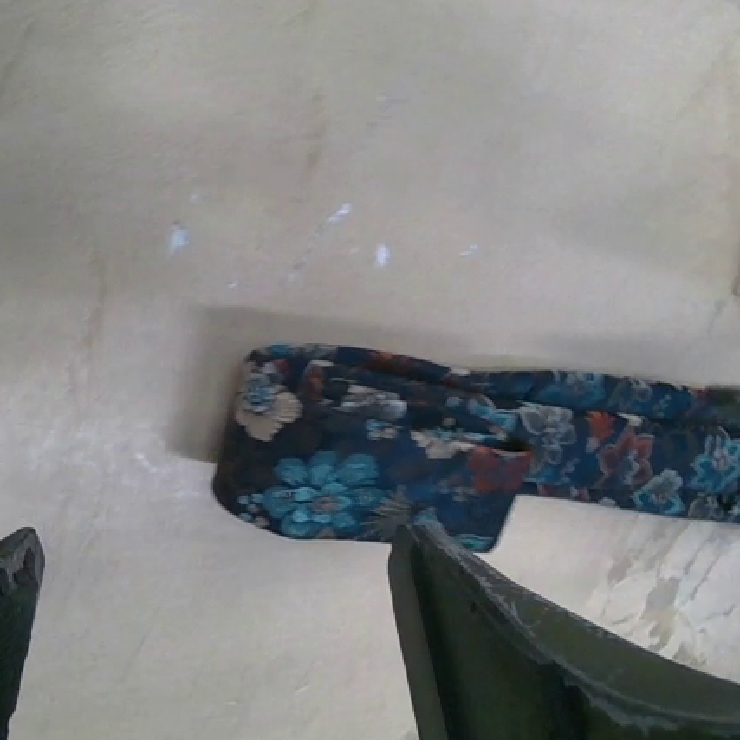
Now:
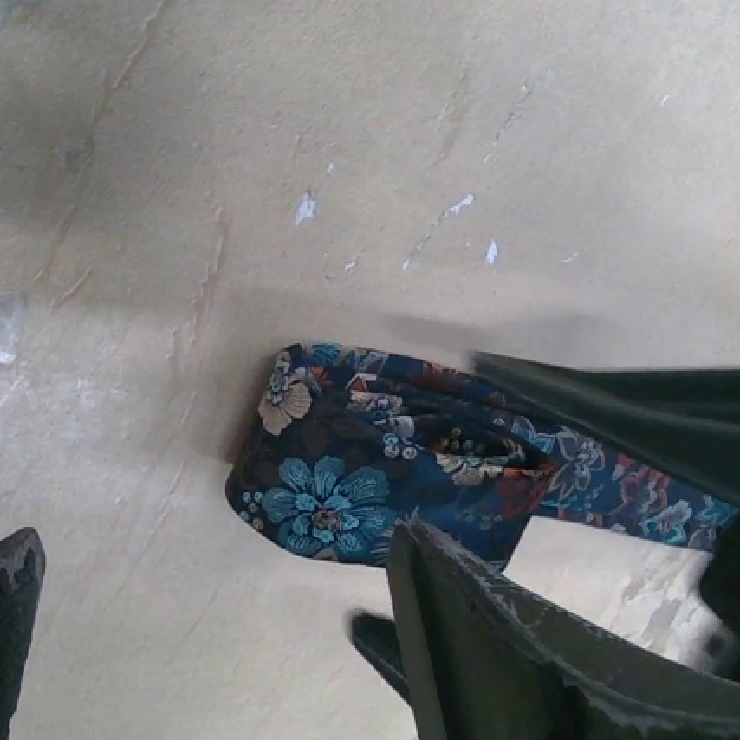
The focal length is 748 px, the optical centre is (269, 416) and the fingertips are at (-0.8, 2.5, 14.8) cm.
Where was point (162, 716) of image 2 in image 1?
[125, 733]
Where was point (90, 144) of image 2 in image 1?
out of view
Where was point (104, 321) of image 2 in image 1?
out of view
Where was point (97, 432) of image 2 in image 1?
[8, 466]
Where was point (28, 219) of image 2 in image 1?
out of view
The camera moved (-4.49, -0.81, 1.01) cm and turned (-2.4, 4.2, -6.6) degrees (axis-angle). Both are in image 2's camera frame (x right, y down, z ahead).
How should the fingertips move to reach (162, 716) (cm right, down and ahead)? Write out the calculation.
Same point in image 1: (125, 733)
Lens distortion: small
With the camera's turn undone = (125, 733) rotated by (2.4, -4.2, 6.6) degrees = (36, 681)
Parallax in x = 36 - 162 = -126 px
Pixels from centre = 36 - 269 = -233 px
Depth = (focal length * move right - pixels from centre * move ahead) / parallax = (748 * (-4.49) - (-233) * 1.01) / (-126) = (-3358.52 - (-235.33)) / (-126) = -3123.19 / (-126) = 24.8 cm
Right of the camera = (x - centre x) * depth / focal length = (162 - 269) * 24.8 / 748 = -3.5 cm
Down from the camera = (y - centre y) * depth / focal length = (716 - 416) * 24.8 / 748 = 9.9 cm
Offset = (right, down, depth) - fingertips = (-3.5, 9.9, 24.8) - (-0.8, 2.5, 14.8) = (-2.7, 7.4, 10.0) cm
Between the fingers? no
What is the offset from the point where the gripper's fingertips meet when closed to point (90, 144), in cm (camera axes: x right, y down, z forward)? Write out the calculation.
Same point in image 1: out of view, so can't triangulate
Depth ≈ 16.6 cm
Right of the camera = (x - centre x) * depth / focal length = (90 - 269) * 16.6 / 748 = -4.0 cm
Down from the camera = (y - centre y) * depth / focal length = (144 - 416) * 16.6 / 748 = -6.0 cm
Offset = (right, down, depth) - fingertips = (-4.0, -6.0, 16.6) - (-0.8, 2.5, 14.8) = (-3.2, -8.5, 1.8) cm
Between the fingers? no
